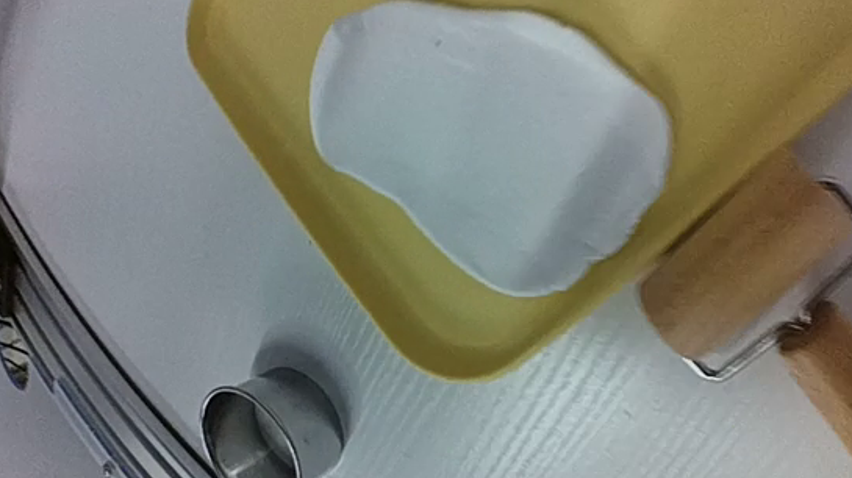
Operator: Which way should a wrist camera swing, right or left, to re-center its view from the rolling pin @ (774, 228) to the dough?
Robot: left
Operator: In normalised coordinates running from -1 at the right edge to +1 at the left edge, is the yellow tray @ (751, 7)'s horizontal coordinate positive or negative?
Robot: negative
Operator: With a gradient filter shading the upper part of the frame, which of the dough or the rolling pin receives heavier shading?
Robot: the dough
Operator: Counting the dough and the rolling pin, how many lie further left in the image than the rolling pin: none or one?
Robot: one
Operator: Suppose a half-photo thumbnail must exclude the part of the yellow tray @ (751, 7). Which half, right or left, should it show?
Robot: left
